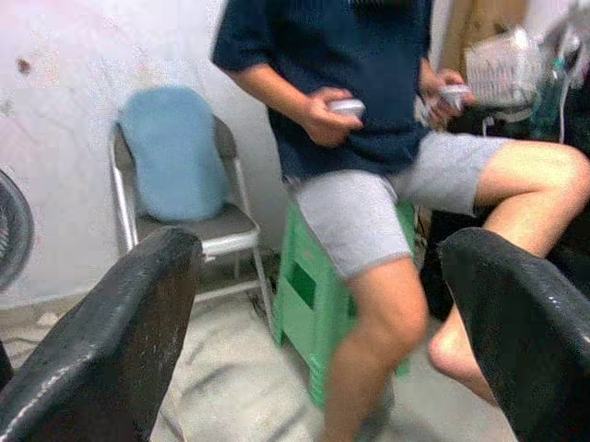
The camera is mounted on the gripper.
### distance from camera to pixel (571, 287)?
2.7 in.

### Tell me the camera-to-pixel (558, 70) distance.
38.9 in.

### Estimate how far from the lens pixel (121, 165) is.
45.3 in.

